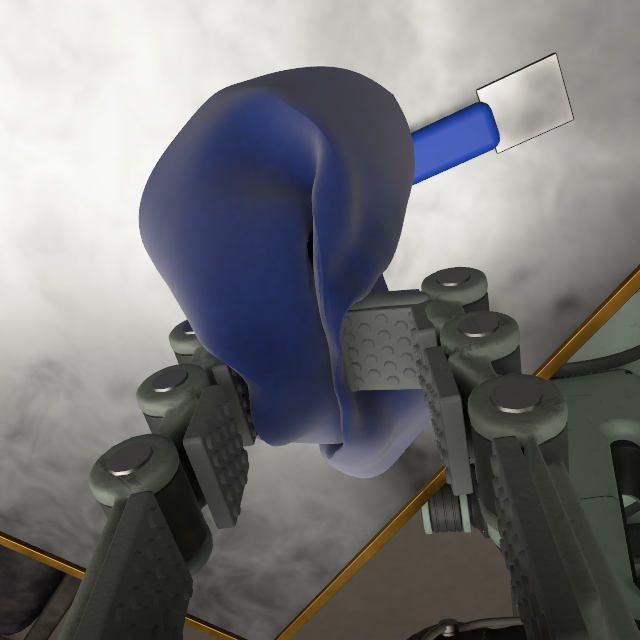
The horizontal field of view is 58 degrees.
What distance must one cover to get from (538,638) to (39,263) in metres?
0.476

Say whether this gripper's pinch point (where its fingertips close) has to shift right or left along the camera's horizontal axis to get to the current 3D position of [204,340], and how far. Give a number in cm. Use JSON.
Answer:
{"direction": "left", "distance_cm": 2.8}

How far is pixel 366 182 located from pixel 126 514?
0.094 meters

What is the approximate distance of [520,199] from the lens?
42.8 cm

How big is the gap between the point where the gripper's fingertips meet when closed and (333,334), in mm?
26

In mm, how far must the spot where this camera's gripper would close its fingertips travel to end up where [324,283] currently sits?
26

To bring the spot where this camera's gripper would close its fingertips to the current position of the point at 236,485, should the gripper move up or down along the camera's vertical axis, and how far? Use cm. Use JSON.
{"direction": "down", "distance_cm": 3.0}

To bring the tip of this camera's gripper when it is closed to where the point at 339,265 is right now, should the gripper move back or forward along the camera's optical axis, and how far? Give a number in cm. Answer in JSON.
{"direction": "back", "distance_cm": 2.0}

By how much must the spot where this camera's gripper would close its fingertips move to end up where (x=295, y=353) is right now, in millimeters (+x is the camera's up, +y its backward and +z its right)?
(-4, 25, -8)

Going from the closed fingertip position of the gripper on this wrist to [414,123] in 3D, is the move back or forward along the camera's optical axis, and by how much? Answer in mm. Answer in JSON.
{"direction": "forward", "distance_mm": 257}

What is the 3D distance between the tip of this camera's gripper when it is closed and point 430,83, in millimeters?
303

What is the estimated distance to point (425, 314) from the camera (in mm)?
123

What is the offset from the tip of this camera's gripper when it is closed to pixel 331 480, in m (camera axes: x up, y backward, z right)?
(-0.151, -0.405, 0.008)

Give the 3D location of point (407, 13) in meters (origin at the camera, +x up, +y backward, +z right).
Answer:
(0.199, -0.376, 0.057)

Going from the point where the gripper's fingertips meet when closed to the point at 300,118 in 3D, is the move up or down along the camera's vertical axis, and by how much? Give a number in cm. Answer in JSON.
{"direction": "up", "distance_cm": 5.1}

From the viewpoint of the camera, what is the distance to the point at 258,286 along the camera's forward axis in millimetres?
125

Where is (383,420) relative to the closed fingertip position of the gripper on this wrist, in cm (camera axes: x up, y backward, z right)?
(-2.4, -0.3, 1.4)

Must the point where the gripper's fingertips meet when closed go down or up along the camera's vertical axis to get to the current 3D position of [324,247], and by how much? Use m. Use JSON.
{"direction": "up", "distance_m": 0.019}

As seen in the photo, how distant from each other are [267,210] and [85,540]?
581mm

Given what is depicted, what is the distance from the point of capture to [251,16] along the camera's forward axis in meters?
0.380
